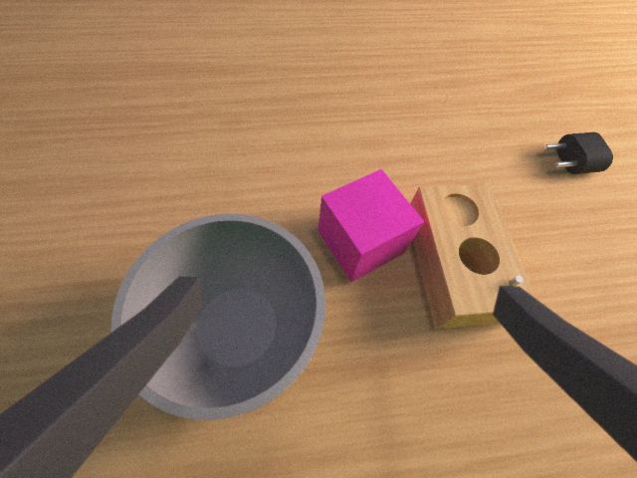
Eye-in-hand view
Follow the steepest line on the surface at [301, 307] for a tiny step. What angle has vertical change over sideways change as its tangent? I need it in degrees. About 61°
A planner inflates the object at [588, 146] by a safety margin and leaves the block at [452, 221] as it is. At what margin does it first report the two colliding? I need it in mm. About 83 millimetres
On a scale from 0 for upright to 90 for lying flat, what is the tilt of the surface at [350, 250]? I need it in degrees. About 0°
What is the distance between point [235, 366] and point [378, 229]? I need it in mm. About 116 millimetres
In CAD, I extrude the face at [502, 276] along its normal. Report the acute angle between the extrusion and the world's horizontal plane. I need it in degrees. About 90°
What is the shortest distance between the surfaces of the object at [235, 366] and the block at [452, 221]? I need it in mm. About 76 millimetres
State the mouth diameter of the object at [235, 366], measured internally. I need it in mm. About 94 millimetres
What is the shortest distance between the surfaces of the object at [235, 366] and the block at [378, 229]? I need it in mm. About 28 millimetres
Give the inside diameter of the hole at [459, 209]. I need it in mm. About 25 millimetres
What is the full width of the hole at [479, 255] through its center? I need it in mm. About 25 millimetres
